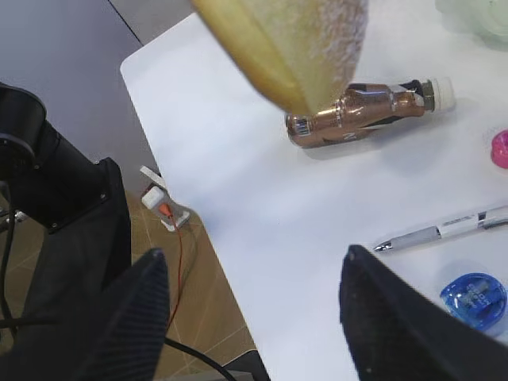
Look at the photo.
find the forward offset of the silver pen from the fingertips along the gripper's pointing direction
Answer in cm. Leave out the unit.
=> 17.3
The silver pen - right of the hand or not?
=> Yes.
